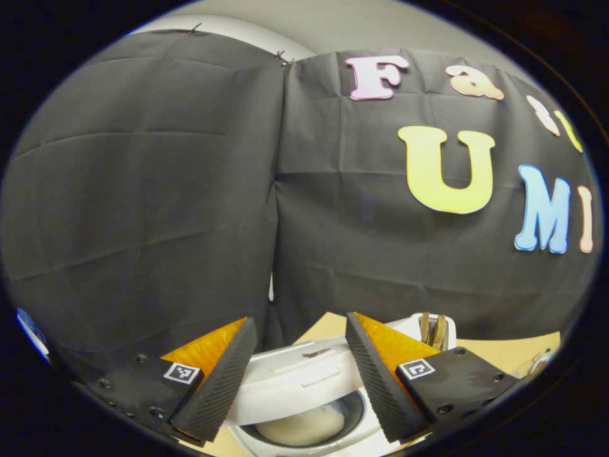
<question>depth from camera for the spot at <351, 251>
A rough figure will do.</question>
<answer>29 inches</answer>
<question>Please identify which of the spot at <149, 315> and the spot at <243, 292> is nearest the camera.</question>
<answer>the spot at <149, 315></answer>
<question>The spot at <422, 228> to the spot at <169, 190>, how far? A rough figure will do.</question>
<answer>33 inches</answer>
